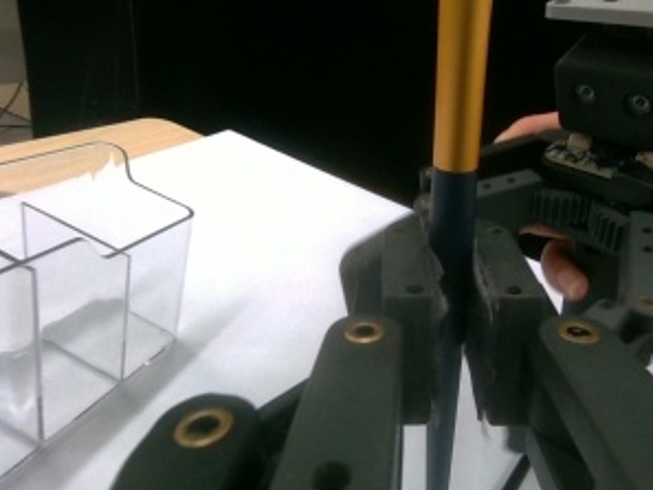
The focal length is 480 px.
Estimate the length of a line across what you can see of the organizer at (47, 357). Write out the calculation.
Physical span ≈ 12.6 cm
Edge pixels: (62, 150), (62, 429)
Apparent span = 429 − 150 = 279 px
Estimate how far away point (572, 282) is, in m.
0.18
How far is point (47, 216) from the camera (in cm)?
21.0
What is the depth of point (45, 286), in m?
0.17
